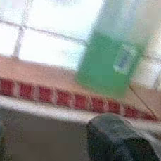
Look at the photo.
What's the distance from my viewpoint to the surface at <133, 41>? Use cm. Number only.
30.3
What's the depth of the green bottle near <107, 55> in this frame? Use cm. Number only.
31.2
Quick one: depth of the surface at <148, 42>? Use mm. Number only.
308
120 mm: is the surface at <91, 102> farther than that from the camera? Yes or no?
yes
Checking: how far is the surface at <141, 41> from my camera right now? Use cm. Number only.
30.4
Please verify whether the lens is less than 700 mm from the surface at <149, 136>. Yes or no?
yes
